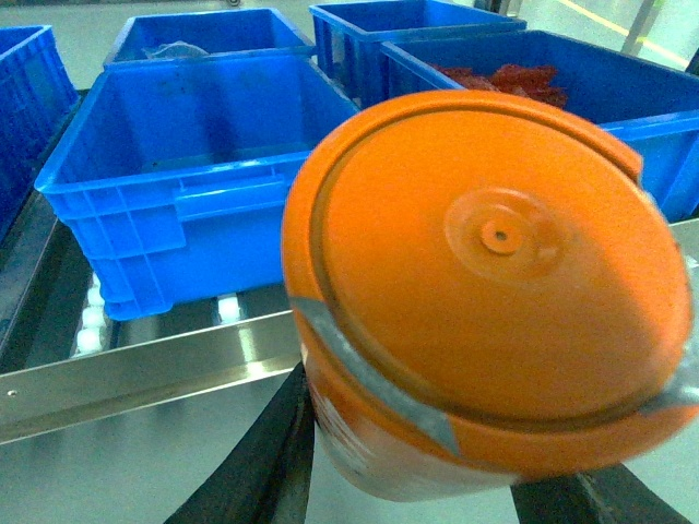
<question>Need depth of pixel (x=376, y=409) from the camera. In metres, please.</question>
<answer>0.063m</answer>
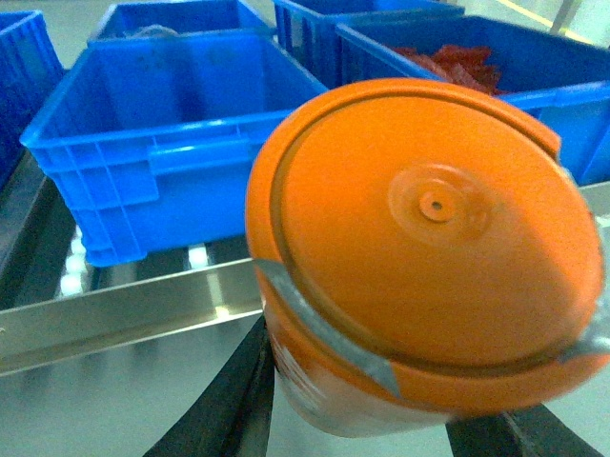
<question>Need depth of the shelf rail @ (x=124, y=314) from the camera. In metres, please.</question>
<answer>0.430m</answer>
